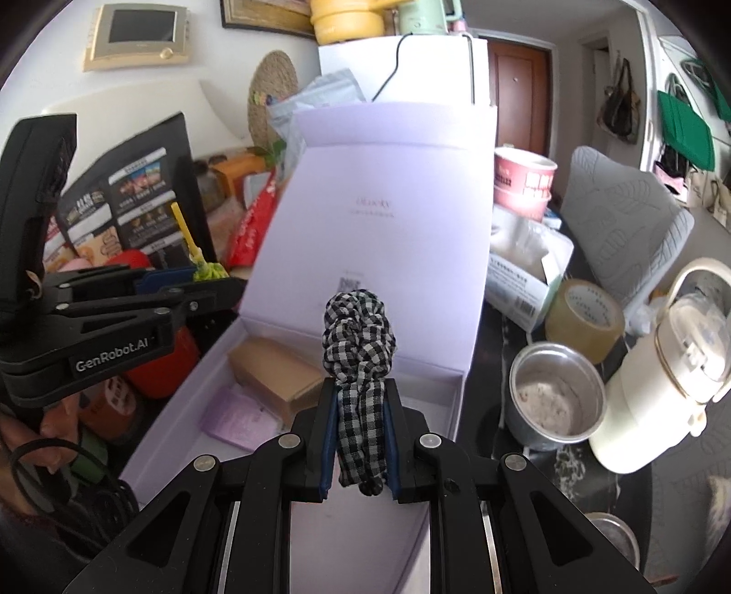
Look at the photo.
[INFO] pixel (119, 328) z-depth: 74mm
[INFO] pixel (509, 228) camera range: 288mm
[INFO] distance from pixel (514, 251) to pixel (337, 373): 272mm
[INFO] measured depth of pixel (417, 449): 74mm
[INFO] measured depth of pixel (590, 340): 229mm
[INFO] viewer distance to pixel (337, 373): 111mm
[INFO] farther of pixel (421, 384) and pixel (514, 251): pixel (514, 251)
